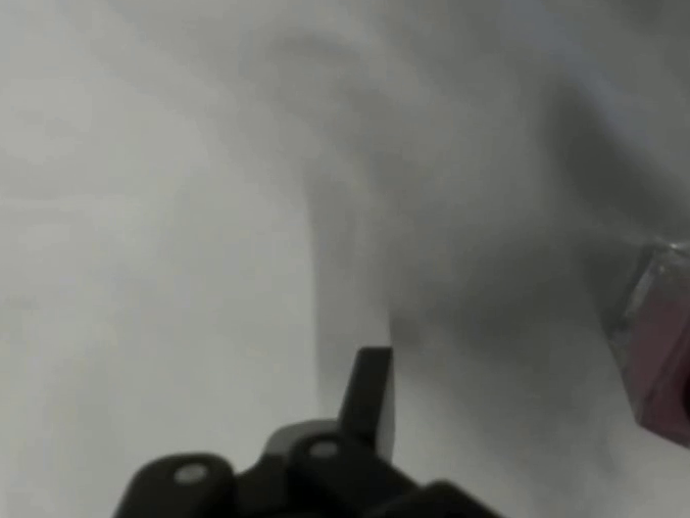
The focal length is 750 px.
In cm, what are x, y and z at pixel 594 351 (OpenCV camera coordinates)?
(6.0, 2.2, 17.3)

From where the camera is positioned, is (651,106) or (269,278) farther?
(269,278)

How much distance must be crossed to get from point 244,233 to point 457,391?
0.06m

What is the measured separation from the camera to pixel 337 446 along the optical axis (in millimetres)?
116

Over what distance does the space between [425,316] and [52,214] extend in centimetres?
9.3

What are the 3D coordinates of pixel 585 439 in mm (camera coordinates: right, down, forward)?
(59, 45, 179)

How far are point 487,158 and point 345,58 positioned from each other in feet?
0.12

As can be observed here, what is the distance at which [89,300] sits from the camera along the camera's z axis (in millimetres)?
197

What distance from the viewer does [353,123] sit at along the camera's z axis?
0.559 feet

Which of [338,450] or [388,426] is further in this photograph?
[388,426]

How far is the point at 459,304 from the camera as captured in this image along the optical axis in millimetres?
177

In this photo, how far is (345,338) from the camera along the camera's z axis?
18.5 centimetres

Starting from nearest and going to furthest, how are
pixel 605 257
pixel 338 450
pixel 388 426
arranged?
pixel 338 450, pixel 388 426, pixel 605 257

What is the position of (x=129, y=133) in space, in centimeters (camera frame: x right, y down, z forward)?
(-4.9, -2.9, 18.3)

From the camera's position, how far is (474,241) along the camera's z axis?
17.2 centimetres

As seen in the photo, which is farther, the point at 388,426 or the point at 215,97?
the point at 215,97

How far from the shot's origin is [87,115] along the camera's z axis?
0.602ft

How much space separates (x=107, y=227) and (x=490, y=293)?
0.306ft

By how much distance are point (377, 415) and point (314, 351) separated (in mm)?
61

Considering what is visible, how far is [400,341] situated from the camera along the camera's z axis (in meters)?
0.18

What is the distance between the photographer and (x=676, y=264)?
15.5 centimetres

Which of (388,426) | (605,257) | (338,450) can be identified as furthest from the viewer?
(605,257)
